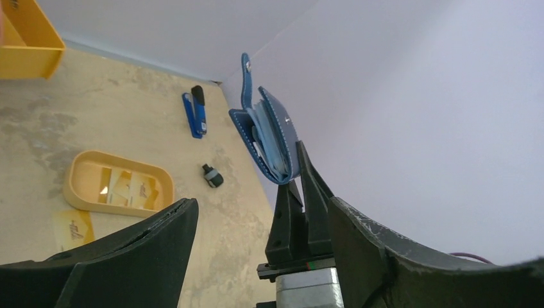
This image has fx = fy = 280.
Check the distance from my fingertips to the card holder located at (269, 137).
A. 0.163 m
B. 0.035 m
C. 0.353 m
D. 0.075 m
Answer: D
